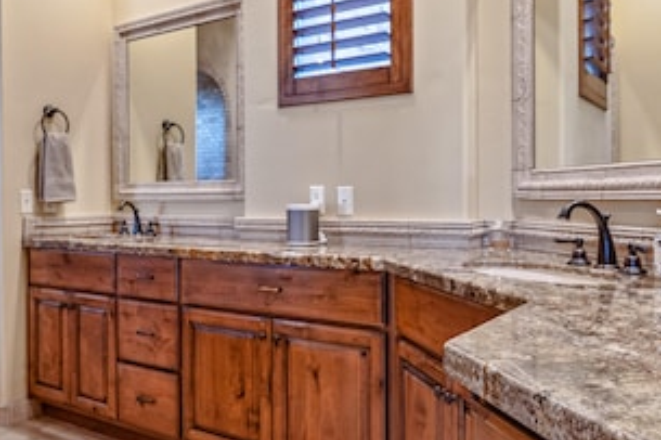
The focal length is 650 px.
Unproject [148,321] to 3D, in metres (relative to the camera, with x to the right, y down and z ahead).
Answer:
(-0.78, 0.43, 2.69)

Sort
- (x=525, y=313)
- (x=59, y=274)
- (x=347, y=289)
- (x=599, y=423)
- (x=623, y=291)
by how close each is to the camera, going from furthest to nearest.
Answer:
(x=59, y=274)
(x=347, y=289)
(x=623, y=291)
(x=525, y=313)
(x=599, y=423)

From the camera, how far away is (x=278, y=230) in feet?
9.45

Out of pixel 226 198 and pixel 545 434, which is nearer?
pixel 545 434

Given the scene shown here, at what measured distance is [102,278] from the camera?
2825 mm

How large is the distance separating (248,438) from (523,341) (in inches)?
66.2

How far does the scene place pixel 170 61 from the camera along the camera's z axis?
10.9 ft

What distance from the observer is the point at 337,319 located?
2.23 m

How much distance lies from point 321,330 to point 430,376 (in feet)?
1.51

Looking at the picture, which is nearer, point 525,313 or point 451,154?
point 525,313

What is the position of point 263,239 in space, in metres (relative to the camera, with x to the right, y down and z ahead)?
(-0.31, 0.08, 2.92)

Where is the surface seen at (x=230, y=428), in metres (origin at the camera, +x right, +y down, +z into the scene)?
(-0.39, 0.78, 2.49)

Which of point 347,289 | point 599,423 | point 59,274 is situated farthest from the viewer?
point 59,274

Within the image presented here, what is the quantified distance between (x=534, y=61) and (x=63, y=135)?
7.51 ft

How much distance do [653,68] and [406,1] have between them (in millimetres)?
951

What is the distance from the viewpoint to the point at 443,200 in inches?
99.7

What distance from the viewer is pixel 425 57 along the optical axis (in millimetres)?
2531

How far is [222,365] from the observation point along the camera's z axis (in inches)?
98.5

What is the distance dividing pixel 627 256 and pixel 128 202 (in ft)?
8.24

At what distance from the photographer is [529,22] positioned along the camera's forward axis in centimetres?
244

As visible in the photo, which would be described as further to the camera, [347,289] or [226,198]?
[226,198]

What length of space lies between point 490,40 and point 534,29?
0.16 metres

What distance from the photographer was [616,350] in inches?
37.5
